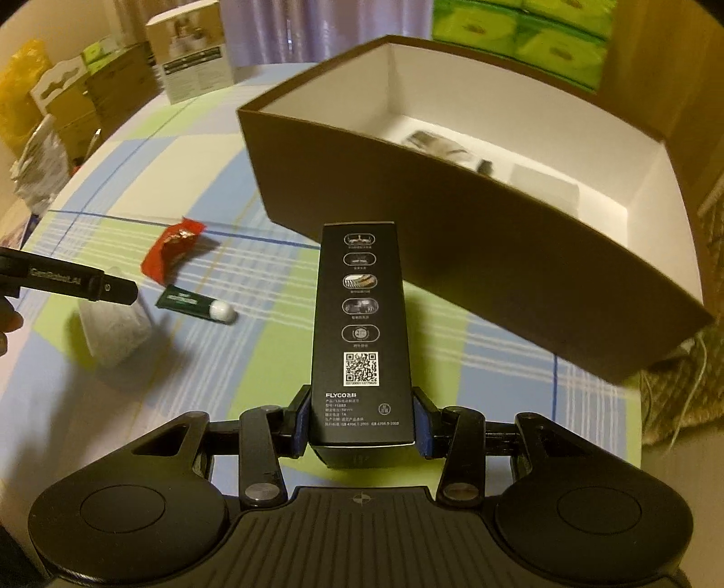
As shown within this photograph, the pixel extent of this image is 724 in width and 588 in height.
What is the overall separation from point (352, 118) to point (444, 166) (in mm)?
233

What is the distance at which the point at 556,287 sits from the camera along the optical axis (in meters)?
0.18

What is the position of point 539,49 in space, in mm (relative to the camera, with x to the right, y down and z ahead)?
(254, -375, 319)

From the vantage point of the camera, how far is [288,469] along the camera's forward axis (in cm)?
19.7

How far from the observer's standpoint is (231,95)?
0.47 meters

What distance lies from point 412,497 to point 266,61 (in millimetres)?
1694

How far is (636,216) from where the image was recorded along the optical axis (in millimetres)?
274

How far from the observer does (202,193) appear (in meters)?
0.34

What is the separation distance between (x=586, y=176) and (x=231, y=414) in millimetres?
440

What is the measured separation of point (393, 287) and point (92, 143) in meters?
1.31

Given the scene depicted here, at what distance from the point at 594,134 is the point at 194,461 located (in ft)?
1.39

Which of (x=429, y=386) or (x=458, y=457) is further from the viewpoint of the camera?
(x=429, y=386)

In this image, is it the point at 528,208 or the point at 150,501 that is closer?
the point at 150,501

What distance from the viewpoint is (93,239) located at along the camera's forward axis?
317 millimetres

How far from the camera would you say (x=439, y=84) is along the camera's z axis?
0.33 metres

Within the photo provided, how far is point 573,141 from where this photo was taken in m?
0.29

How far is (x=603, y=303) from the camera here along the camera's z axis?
0.537 feet

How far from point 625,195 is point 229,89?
2.123ft

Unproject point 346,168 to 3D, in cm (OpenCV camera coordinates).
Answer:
(-0.9, -9.1, 19.9)

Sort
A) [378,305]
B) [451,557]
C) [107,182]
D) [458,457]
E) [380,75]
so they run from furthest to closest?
[107,182], [380,75], [378,305], [458,457], [451,557]

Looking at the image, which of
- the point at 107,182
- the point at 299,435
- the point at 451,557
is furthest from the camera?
the point at 107,182

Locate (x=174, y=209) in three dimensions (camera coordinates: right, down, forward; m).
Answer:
(-0.208, -0.117, 0.327)

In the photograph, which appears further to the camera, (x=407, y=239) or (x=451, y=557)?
(x=407, y=239)
